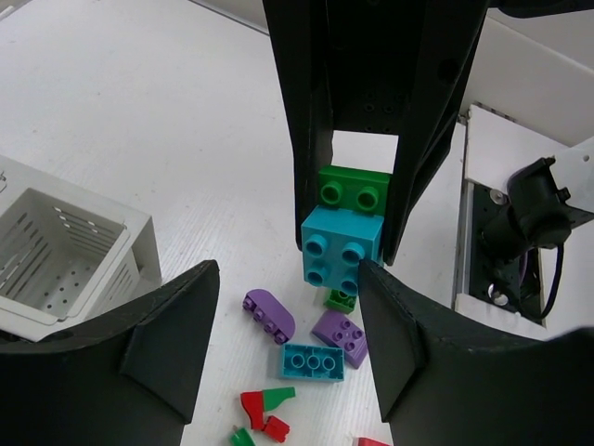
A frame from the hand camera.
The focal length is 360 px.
Operator: Assuming the joined teal-and-green brick at column 347, row 188 and the purple brick at column 335, row 329 were identical in real size, which would cover fewer pixels, the joined teal-and-green brick at column 347, row 188 or the purple brick at column 335, row 329?
Robot: The purple brick.
Operator: Would telling the robot to swing its gripper leftward in the camera frame send it away from it or toward it, with respect to the purple brick at column 335, row 329?
Robot: Away from it.
